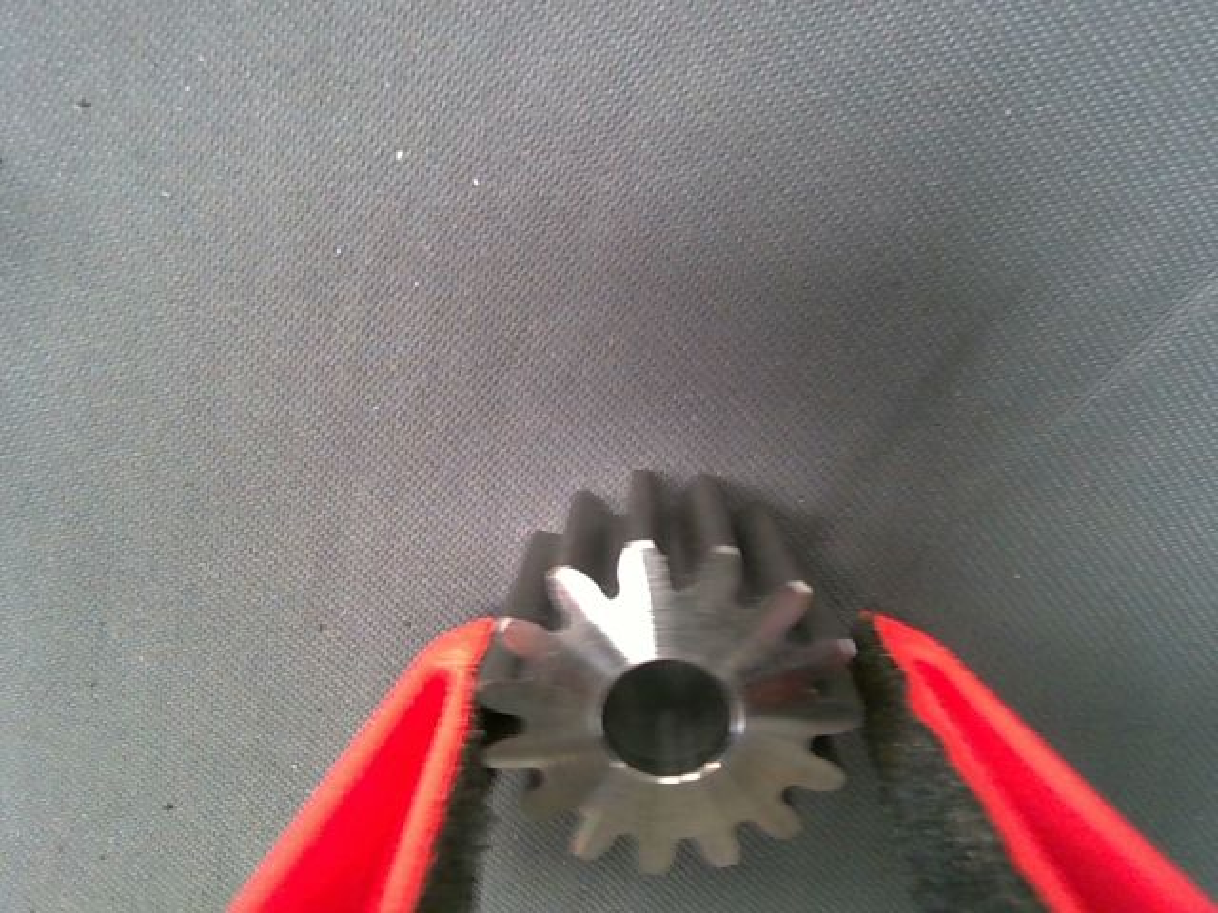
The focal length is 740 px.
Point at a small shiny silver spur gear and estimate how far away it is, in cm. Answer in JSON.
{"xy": [678, 695], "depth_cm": 7.9}
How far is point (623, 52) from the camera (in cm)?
8.3
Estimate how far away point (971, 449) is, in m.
0.095
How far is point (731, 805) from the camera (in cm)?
8.2
